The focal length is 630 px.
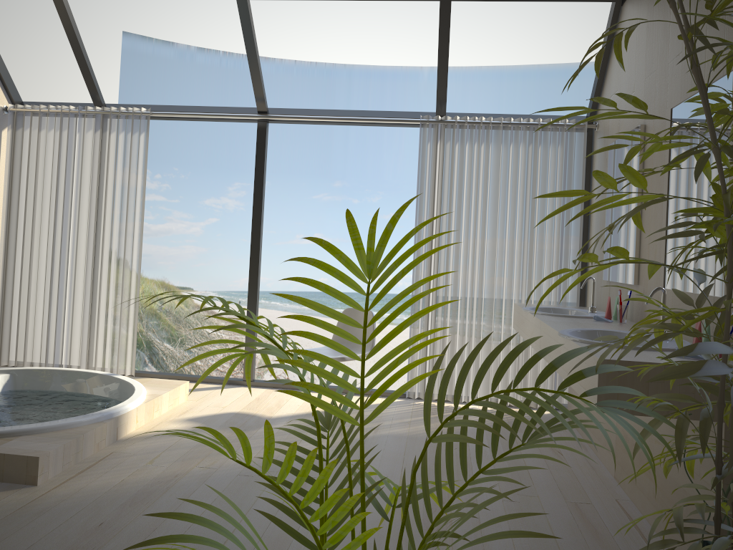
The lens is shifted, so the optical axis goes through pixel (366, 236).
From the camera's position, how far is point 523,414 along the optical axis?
1.09 meters

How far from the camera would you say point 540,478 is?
3.15 m

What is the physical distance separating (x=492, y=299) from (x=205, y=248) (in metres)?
11.0

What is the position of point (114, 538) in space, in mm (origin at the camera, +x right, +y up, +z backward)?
(-913, -1092, -2293)

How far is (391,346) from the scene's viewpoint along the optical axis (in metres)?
15.0

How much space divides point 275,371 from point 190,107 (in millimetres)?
10818

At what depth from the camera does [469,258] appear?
181 inches

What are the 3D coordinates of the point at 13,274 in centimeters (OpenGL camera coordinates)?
(-281, -30, -505)

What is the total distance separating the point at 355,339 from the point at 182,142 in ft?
46.7

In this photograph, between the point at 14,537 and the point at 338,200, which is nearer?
the point at 14,537

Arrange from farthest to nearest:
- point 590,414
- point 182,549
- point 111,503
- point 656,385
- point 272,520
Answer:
point 111,503 → point 182,549 → point 656,385 → point 272,520 → point 590,414

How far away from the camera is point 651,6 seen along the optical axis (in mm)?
3418

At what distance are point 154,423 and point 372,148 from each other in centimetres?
1196

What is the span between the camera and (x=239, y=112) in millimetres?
4934

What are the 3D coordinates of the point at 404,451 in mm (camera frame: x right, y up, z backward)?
(210, -1176, -3474)

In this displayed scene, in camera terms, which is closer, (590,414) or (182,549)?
(590,414)

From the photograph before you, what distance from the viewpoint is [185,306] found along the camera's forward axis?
1440cm

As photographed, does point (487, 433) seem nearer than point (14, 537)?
No

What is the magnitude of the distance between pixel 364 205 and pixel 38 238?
10.5m

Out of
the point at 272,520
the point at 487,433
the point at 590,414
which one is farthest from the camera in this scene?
the point at 487,433

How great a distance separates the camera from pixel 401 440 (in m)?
3.67

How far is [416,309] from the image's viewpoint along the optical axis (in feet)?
15.2

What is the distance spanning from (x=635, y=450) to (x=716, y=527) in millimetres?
151
